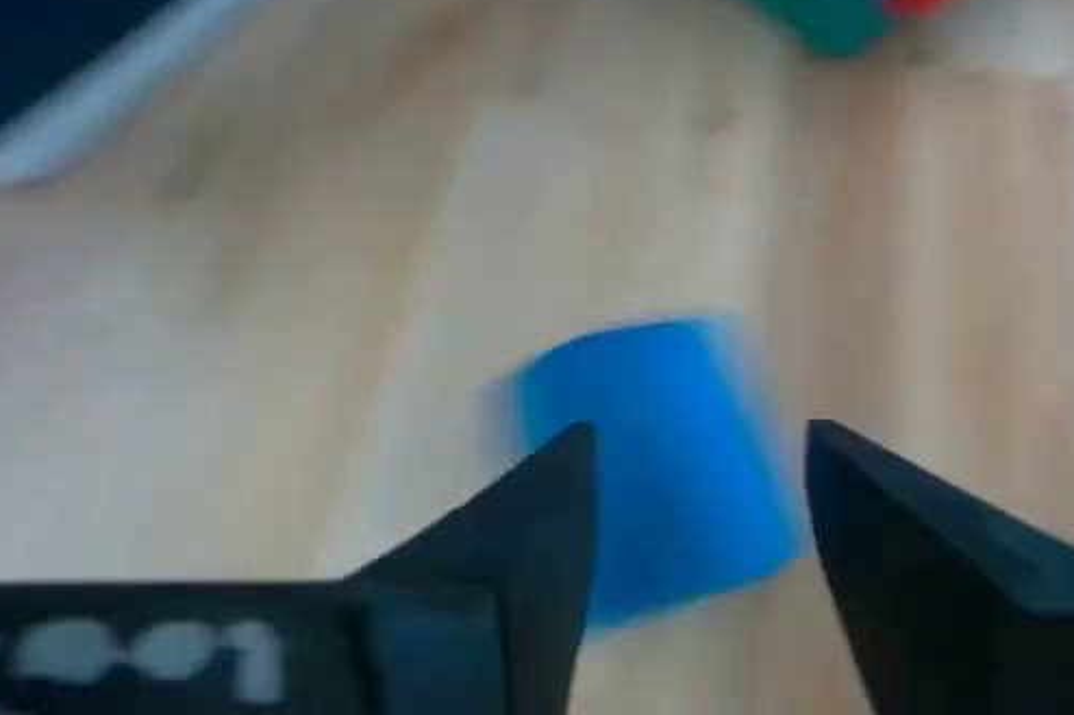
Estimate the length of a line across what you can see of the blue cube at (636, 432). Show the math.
True size ~ 5.2 cm
Opposite edges: (597, 333), (702, 596)
Size in the image = sqrt((702 - 597)**2 + (596 - 333)**2) = 283 px
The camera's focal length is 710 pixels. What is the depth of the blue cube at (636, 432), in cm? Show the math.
Distance = focal length * true size / size in the image = 710 * 5.2 / 283 = 13.0 cm
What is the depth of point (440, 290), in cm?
19.5
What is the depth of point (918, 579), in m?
0.071
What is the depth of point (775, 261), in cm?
19.2
